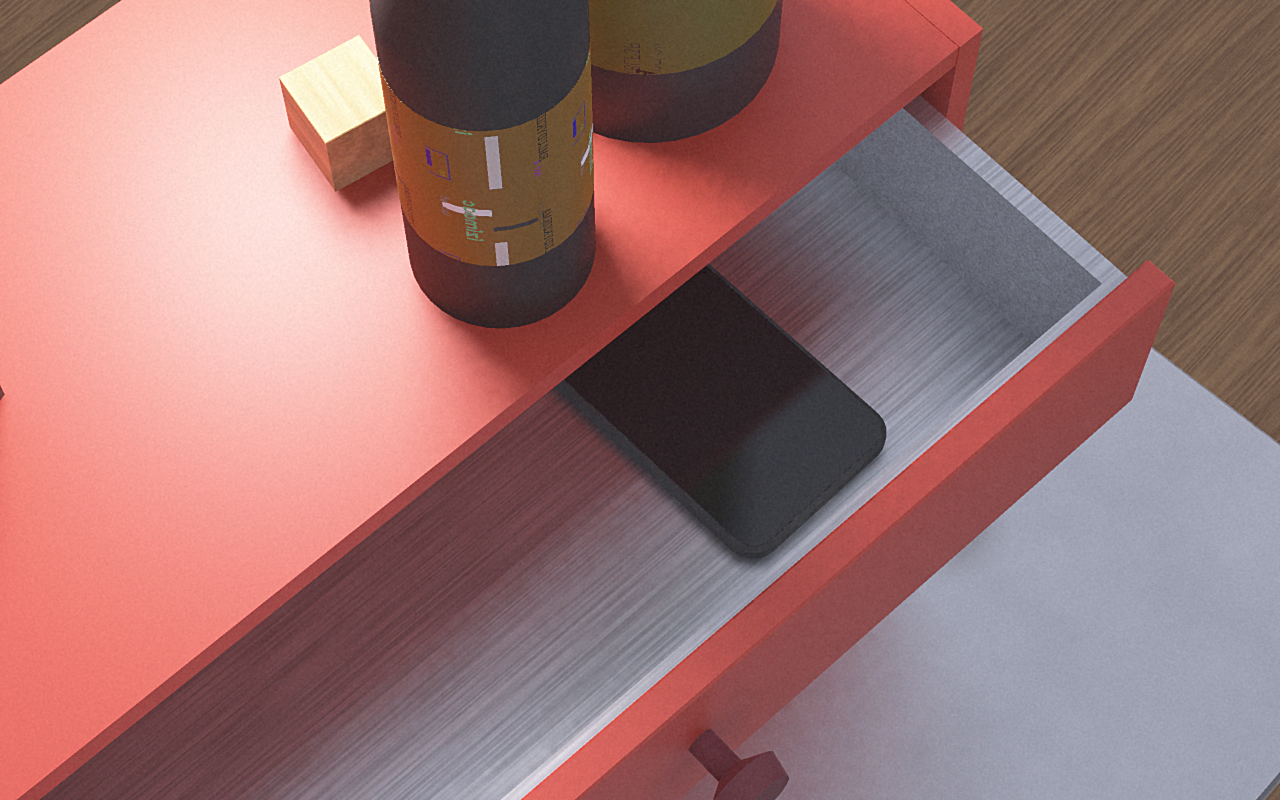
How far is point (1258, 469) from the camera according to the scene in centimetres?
125.9

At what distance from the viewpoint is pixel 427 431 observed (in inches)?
31.85

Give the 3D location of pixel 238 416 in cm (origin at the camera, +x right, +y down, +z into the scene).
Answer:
(-12.4, 0.5, 81.1)

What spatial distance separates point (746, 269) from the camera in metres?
0.947

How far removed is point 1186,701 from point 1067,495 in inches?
4.51

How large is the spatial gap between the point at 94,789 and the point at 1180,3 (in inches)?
70.03

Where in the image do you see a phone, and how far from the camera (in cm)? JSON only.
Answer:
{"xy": [728, 413], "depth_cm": 91.1}

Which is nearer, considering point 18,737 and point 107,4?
point 18,737

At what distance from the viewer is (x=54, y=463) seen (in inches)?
31.66

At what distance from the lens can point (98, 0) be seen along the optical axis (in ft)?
7.963

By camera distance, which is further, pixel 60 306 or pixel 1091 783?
pixel 1091 783

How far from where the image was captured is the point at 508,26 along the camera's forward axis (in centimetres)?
69.1

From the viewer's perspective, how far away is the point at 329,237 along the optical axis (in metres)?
0.840

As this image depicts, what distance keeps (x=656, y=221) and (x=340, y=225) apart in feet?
0.334

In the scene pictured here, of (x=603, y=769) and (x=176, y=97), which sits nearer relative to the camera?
(x=603, y=769)

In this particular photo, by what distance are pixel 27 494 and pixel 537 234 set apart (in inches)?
6.93

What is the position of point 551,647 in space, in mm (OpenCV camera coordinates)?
(-30, 83, 881)

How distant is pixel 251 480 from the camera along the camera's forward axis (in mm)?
802
